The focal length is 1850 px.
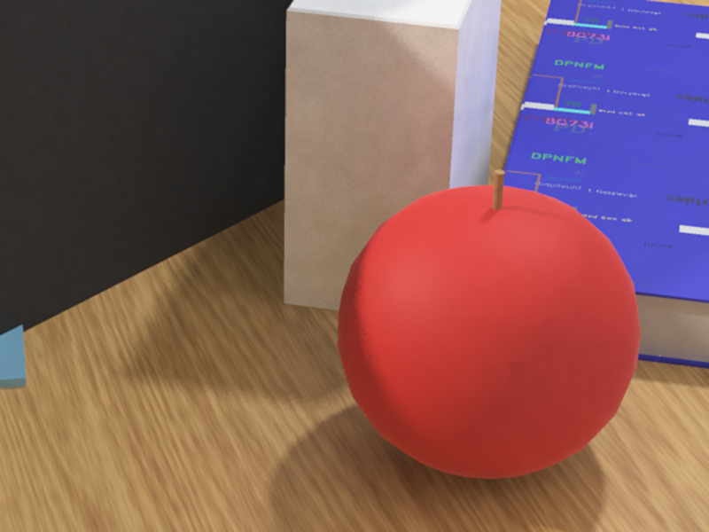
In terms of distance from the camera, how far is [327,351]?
546 mm

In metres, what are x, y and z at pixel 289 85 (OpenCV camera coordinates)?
(-0.019, -0.052, 0.531)

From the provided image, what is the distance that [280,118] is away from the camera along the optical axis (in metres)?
0.611

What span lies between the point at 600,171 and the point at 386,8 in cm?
11.5

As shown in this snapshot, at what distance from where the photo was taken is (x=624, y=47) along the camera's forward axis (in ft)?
2.265

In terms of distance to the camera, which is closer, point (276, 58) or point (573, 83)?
point (276, 58)

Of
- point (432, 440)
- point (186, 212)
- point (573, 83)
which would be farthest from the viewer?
point (573, 83)

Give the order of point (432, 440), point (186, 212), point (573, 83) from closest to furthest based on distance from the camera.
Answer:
point (432, 440) < point (186, 212) < point (573, 83)

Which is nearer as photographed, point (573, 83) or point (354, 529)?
point (354, 529)

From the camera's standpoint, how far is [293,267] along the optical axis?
56.1 centimetres

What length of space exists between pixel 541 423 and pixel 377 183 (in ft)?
0.364

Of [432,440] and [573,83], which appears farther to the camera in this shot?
[573,83]

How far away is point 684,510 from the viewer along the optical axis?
1.589 ft

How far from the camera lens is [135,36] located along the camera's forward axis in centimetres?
54.4

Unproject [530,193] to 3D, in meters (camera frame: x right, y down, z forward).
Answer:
(0.046, -0.019, 0.483)

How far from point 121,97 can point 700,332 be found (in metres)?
0.184

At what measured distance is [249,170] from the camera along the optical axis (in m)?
0.608

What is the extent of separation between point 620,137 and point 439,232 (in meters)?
0.177

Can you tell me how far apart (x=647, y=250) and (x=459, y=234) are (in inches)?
4.45

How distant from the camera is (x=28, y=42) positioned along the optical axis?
1.679 feet

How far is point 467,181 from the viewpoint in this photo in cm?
57.8

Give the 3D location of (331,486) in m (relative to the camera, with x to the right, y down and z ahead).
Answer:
(-0.006, 0.058, 0.489)

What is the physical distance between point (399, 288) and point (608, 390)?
59 mm
